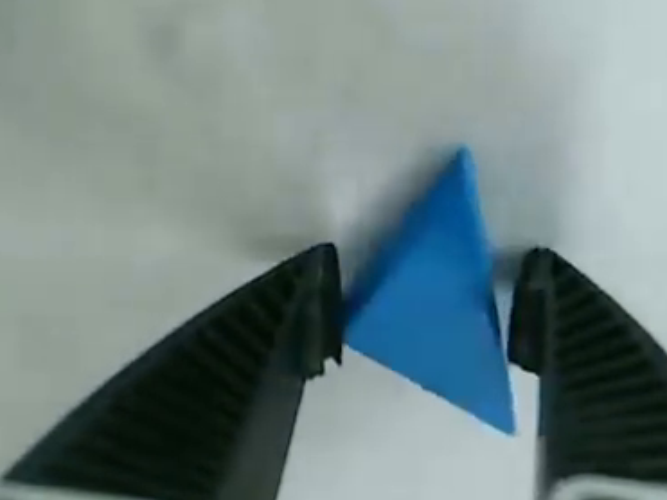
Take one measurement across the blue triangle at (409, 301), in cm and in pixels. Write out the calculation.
Physical size ≈ 2.3 cm
Opposite edges: (345, 312), (492, 289)
Size in the image = √((492 - 345)² + (312 - 289)²) = 149 px
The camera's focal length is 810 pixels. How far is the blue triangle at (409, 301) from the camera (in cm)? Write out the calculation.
Distance from the camera = focal length × physical size / size in the image = 810 × 2.3 / 149 = 12.5 cm
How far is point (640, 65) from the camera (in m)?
0.113
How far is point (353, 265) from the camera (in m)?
0.129
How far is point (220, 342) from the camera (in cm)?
10.2
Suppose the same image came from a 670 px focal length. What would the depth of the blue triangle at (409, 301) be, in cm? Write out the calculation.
Distance from the camera = focal length × physical size / size in the image = 670 × 2.3 / 149 = 10.3 cm
